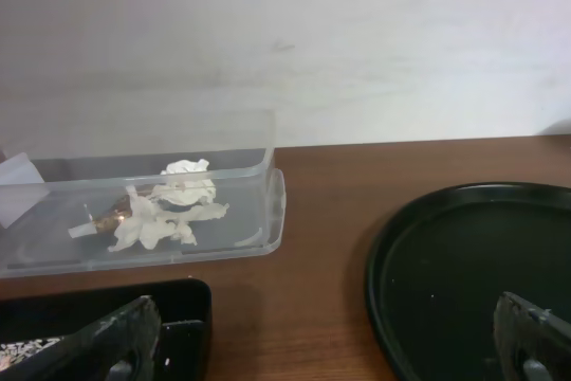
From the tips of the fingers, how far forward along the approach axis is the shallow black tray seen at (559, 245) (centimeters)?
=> 24.5 centimeters.
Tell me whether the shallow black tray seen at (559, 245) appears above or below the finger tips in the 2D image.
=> Above.
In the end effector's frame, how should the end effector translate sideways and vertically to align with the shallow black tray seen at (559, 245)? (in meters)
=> Right by 0.255 meters / down by 0.148 meters.
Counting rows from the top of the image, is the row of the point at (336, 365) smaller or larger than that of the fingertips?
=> Larger.
